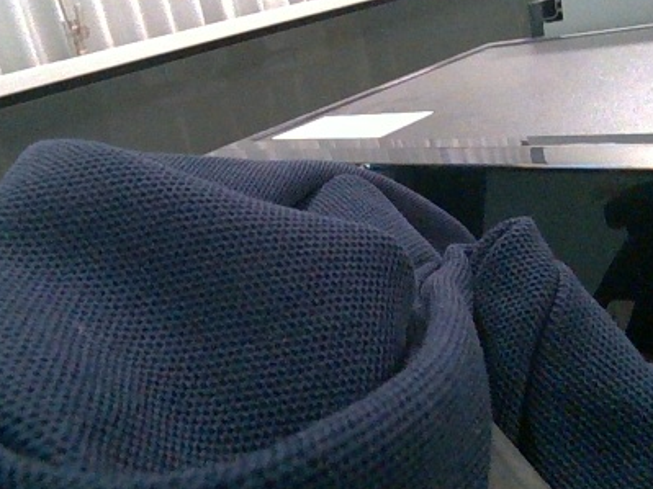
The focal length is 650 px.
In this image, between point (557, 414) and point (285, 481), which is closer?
point (285, 481)

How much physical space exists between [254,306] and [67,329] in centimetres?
1.9

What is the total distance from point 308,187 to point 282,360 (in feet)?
0.139

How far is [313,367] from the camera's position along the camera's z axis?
6.9 centimetres

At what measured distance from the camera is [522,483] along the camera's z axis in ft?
0.226

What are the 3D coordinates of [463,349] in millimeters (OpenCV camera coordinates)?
(15, 11, 71)

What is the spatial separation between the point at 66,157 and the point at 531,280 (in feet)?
0.200

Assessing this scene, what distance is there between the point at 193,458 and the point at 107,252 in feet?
0.075

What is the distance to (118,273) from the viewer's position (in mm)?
69

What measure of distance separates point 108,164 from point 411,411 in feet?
0.135

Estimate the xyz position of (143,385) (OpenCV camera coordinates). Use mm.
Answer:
(-18, 14, 65)

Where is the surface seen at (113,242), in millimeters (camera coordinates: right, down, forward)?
(-23, 0, 69)

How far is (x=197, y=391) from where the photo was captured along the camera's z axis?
6.7 centimetres

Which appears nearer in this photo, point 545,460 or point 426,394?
point 426,394

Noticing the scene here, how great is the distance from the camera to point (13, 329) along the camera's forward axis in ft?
0.207

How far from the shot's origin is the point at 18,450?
0.193 feet

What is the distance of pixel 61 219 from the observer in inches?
2.70

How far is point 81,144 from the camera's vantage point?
0.072 metres

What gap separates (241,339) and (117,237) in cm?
1.7

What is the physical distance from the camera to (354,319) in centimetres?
7.0

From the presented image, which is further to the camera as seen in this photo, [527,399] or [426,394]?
[527,399]
